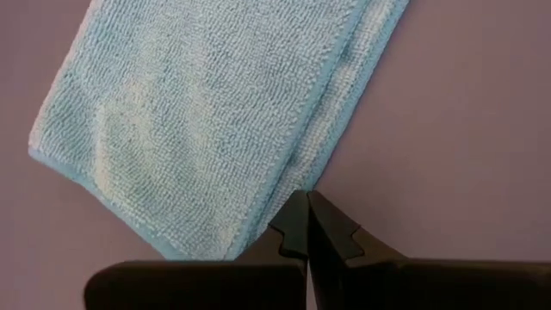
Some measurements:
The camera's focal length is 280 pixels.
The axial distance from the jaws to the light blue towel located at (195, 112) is 0.03 metres.
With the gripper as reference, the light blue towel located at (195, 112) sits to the left.
